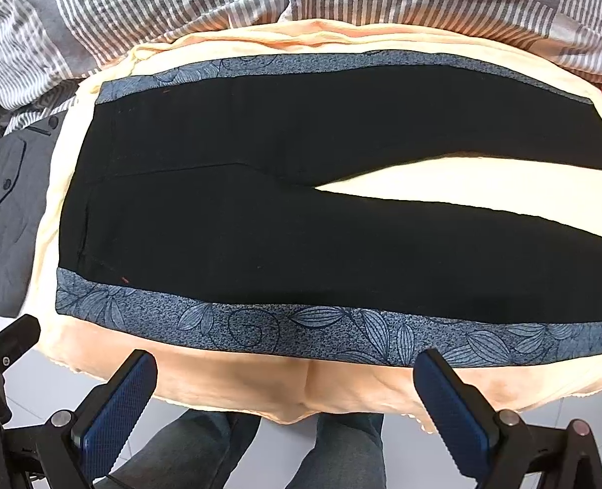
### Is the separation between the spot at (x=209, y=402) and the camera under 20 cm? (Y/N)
N

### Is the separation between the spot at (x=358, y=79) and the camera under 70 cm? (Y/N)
Y

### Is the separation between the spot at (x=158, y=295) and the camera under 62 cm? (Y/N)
Y

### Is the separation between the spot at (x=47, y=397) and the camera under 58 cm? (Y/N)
N

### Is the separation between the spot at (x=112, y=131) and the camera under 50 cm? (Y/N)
Y

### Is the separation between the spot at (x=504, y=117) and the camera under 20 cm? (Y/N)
N

